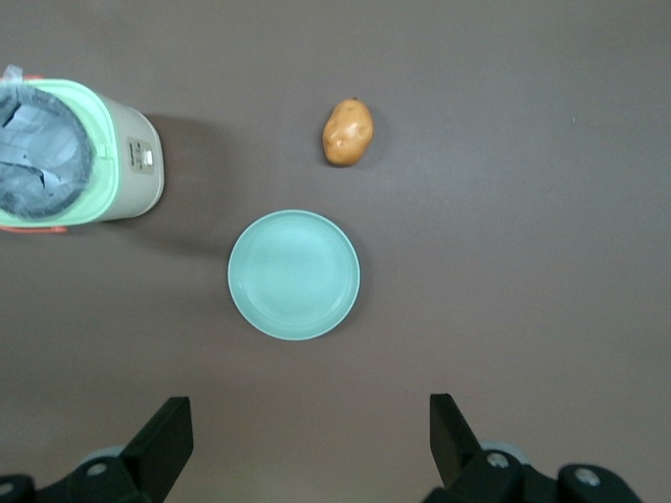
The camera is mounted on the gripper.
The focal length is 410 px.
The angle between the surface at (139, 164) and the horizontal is 86 degrees.
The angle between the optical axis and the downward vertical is 7 degrees.
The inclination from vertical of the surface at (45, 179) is 71 degrees.
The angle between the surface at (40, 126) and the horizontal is 17 degrees.
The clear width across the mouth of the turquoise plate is 186 millimetres.
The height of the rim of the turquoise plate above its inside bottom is 15 millimetres.
